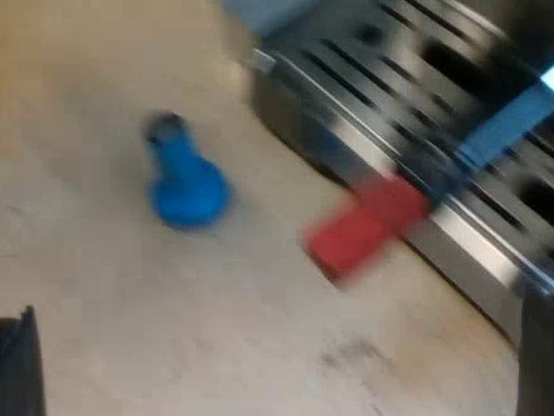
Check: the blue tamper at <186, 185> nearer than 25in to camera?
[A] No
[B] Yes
B
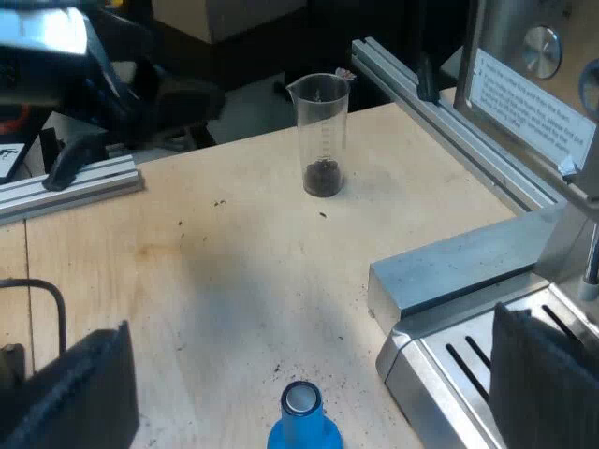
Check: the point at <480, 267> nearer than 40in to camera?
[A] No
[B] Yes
B
